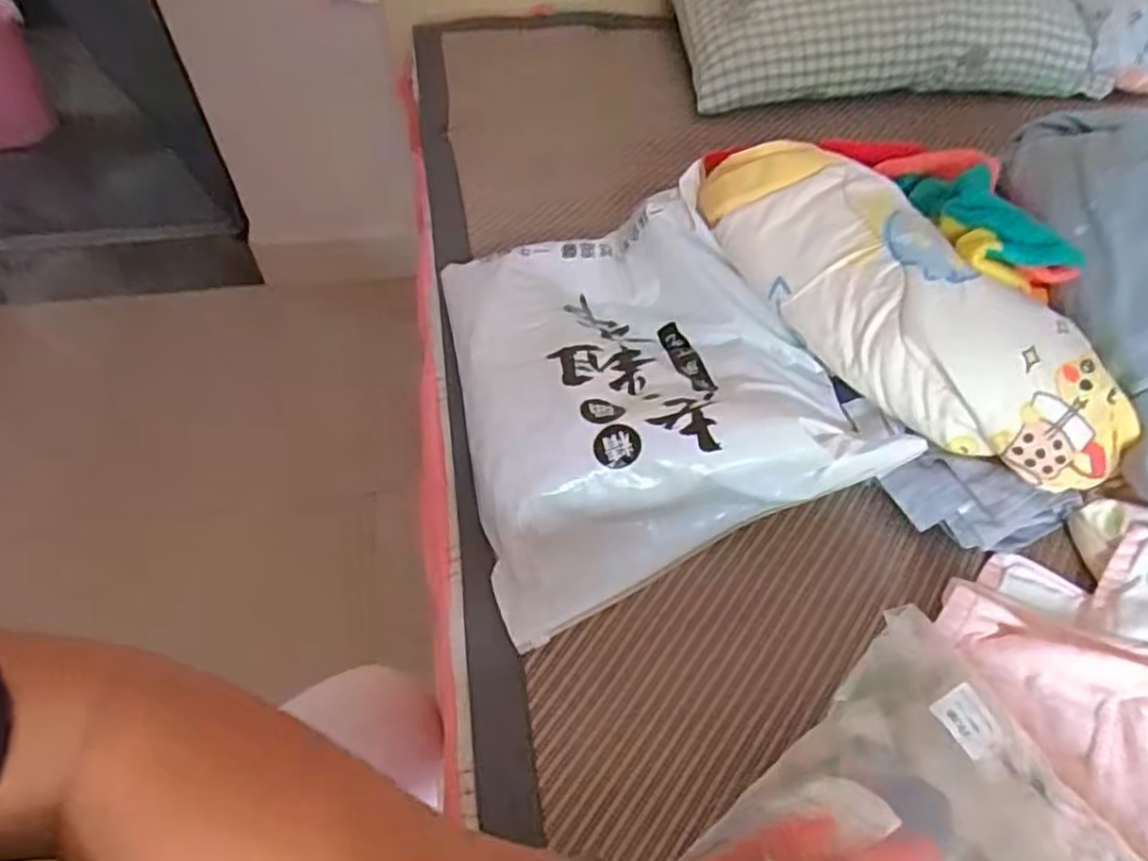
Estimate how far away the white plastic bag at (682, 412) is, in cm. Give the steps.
Endpoints: (508, 637), (917, 435)
Actual size: about 39.2 cm
Size in pixels = sqrt((917 - 508)^2 + (637 - 435)^2) = 456 px
Focal length: about 740 px
Distance = focal length * actual size / size in pixels = 740 * 39.2 / 456 = 63.6 cm
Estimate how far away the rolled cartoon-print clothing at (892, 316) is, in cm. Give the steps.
Endpoints: (718, 161), (1115, 473)
Actual size: about 40.2 cm
Size in pixels = sqrt((1115 - 718)^2 + (473 - 161)^2) = 505 px
Distance = focal length * actual size / size in pixels = 740 * 40.2 / 505 = 58.9 cm
